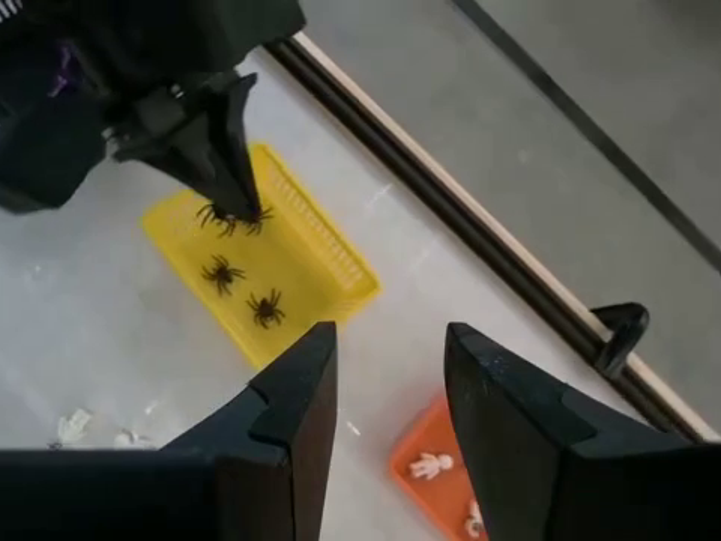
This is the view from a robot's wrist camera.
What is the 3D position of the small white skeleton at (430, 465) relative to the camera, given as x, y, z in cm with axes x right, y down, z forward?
(6.1, 15.9, 39.8)
